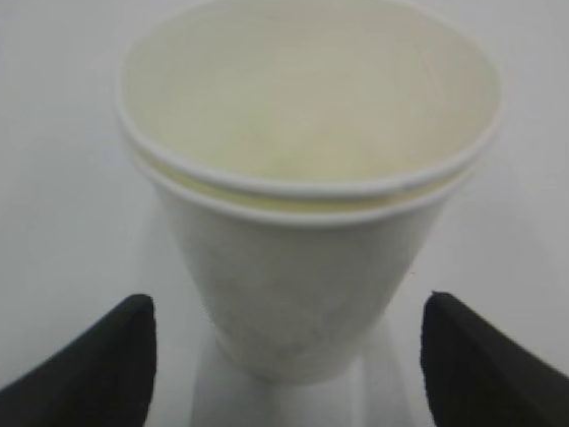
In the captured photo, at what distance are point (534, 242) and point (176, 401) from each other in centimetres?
13.6

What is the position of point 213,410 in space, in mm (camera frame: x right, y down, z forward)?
(-20, 54, 141)

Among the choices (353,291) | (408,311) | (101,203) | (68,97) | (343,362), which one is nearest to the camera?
(353,291)

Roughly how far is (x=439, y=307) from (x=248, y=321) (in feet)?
0.142

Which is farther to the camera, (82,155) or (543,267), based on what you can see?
(82,155)

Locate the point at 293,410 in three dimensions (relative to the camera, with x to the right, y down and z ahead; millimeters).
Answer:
(2, 55, 142)

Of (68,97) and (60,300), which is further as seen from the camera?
(68,97)

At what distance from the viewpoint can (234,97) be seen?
0.130m

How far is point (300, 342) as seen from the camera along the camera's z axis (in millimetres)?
123

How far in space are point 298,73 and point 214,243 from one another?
6.2 cm

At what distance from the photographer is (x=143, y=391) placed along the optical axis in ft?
0.363

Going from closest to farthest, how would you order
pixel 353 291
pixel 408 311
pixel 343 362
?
pixel 353 291 → pixel 343 362 → pixel 408 311

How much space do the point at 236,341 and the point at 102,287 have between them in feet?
0.188

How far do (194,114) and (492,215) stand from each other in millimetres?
129

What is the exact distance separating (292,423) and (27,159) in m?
0.149

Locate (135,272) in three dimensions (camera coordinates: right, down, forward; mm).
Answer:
(-50, 20, 170)

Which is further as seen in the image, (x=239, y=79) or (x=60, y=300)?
(x=60, y=300)

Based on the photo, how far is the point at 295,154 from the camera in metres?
0.151

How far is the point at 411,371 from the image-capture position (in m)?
0.151

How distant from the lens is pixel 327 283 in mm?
100

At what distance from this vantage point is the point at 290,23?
0.126 meters

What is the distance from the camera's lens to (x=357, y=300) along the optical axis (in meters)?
0.114

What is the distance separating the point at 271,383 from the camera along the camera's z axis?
0.479 ft
